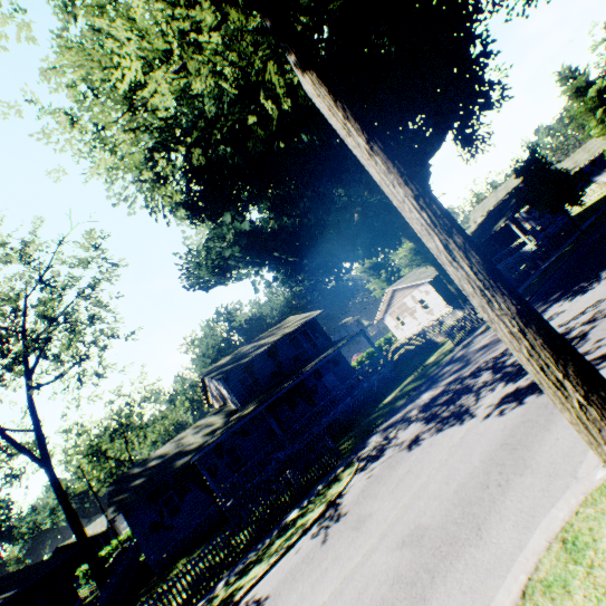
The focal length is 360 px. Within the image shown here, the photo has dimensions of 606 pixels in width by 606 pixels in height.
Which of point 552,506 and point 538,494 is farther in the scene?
point 538,494

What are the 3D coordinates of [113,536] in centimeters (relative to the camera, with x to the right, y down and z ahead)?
(-3409, 4162, 6496)

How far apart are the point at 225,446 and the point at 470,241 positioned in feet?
83.3

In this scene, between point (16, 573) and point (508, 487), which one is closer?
point (508, 487)

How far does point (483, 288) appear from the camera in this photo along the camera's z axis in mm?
5964

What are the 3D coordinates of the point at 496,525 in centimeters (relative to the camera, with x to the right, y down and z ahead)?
(346, 397, 667)

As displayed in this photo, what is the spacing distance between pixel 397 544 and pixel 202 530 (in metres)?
23.1

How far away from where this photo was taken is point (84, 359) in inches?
1424

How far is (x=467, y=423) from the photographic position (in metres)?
11.5

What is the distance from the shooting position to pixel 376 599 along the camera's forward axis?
7097 mm

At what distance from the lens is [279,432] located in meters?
23.6

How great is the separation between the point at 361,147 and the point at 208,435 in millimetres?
25566

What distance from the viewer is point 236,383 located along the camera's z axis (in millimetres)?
29057

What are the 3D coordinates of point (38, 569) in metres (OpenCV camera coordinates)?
(-18.34, 18.39, 25.06)

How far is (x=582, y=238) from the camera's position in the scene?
26.4m

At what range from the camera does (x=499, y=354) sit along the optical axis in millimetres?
15484

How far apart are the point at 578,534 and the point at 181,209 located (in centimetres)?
2400

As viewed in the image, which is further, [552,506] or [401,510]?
[401,510]

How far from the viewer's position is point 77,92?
15.0m

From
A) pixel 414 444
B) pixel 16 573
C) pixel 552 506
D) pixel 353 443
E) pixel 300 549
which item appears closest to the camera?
pixel 552 506

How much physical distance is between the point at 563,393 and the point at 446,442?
20.4 feet

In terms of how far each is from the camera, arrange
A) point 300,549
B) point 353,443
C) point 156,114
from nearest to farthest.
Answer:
1. point 300,549
2. point 156,114
3. point 353,443

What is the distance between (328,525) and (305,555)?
3.87ft
